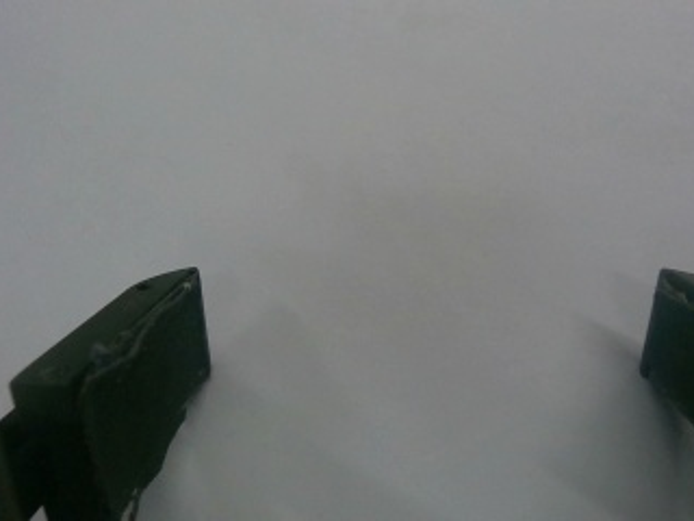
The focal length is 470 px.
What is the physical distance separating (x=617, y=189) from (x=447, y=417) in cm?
8.0

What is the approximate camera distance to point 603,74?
155 millimetres

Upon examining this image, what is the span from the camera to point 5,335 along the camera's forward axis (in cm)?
11.0

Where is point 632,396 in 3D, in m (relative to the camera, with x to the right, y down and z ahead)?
(0.059, 0.028, 0.092)

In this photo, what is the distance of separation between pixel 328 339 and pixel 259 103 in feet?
0.294

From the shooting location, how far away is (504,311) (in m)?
0.105

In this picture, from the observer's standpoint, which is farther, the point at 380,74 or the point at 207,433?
the point at 380,74

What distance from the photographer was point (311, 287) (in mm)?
112

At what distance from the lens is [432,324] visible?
10.4cm

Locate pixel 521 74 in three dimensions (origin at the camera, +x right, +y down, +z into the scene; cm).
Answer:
(6.0, -6.4, 15.8)

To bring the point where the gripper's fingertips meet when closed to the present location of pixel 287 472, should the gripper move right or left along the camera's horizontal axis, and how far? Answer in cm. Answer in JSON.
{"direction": "left", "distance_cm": 2.9}

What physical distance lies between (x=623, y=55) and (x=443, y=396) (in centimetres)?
14.6

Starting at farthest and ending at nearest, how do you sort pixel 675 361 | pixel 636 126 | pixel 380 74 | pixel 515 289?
pixel 380 74 > pixel 636 126 > pixel 515 289 > pixel 675 361

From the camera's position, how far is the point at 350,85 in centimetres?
15.9

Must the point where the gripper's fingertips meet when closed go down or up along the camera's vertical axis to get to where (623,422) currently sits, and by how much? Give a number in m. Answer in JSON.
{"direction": "down", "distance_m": 0.024}

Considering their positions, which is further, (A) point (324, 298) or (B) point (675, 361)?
(A) point (324, 298)

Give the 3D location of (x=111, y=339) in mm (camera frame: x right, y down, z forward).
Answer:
(-33, 11, 68)

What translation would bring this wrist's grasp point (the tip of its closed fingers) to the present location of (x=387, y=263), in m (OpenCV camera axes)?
(-0.008, -0.008, 0.003)

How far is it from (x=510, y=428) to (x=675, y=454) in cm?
3.2

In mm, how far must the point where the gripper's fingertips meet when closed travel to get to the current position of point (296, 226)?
37

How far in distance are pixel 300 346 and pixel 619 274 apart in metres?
0.077

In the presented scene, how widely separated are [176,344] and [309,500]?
1.46 inches

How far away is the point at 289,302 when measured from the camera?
0.362 ft

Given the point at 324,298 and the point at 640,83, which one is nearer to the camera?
the point at 324,298

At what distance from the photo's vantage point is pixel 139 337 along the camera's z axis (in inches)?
2.79

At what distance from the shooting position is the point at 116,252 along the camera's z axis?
0.122 metres

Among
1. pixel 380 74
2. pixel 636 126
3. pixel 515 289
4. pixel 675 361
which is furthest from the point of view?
pixel 380 74
